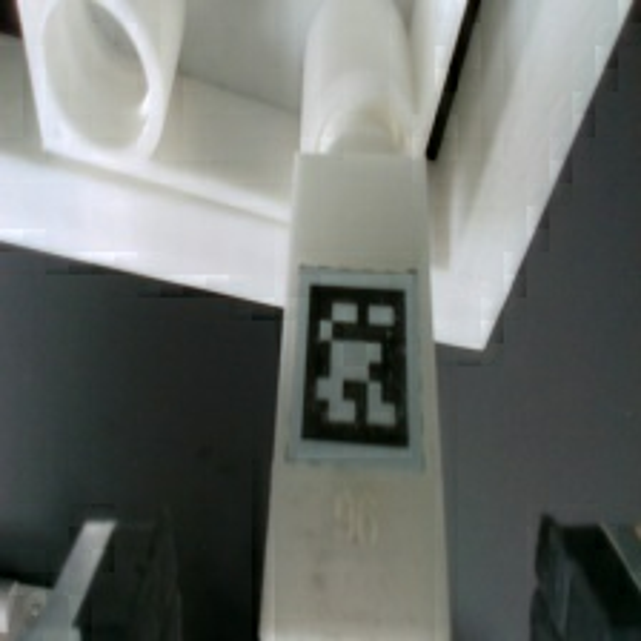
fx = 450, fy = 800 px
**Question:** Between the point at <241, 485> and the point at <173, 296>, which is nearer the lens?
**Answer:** the point at <173, 296>

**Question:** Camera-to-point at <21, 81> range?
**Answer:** approx. 5.4 in

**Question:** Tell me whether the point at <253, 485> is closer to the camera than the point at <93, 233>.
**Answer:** no

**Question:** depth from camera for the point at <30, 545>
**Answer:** approx. 11.9 in

